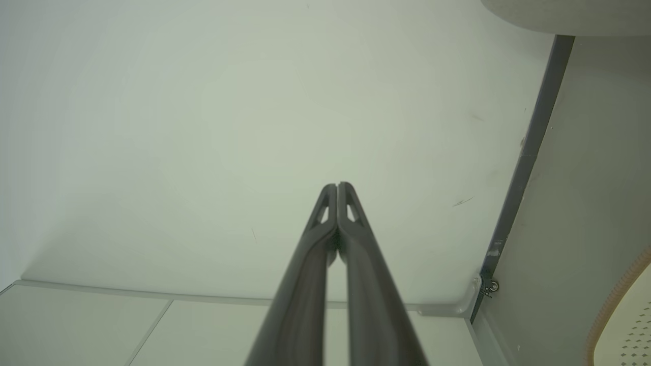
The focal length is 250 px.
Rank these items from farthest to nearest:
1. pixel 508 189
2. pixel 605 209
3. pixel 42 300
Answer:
pixel 42 300 → pixel 508 189 → pixel 605 209

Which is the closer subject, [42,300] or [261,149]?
[261,149]

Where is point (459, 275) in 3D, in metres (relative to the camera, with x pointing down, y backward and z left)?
(0.288, -0.985, -0.525)

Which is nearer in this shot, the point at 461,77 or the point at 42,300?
the point at 461,77

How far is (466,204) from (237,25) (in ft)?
2.67

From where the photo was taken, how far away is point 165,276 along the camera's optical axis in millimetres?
1027

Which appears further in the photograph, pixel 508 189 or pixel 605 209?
pixel 508 189

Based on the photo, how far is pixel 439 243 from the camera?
0.91 meters

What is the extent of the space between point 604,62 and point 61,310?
1.90 metres

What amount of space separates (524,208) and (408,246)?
1.241ft

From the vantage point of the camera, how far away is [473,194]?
2.610ft

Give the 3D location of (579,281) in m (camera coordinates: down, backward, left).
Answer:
(0.193, -0.586, -0.612)

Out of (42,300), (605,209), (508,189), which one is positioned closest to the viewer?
(605,209)

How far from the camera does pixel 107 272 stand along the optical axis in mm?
1030

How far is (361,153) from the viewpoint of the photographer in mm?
737

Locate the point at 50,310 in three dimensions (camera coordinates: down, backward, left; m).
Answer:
(0.449, -0.980, 1.132)

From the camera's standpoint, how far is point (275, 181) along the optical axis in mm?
787

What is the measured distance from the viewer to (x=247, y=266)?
38.58 inches

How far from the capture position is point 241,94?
2.150 ft

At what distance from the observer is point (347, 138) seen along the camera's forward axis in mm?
713

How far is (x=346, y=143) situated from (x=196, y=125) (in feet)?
1.39

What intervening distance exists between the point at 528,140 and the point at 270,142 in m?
0.73

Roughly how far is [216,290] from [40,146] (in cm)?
75.7
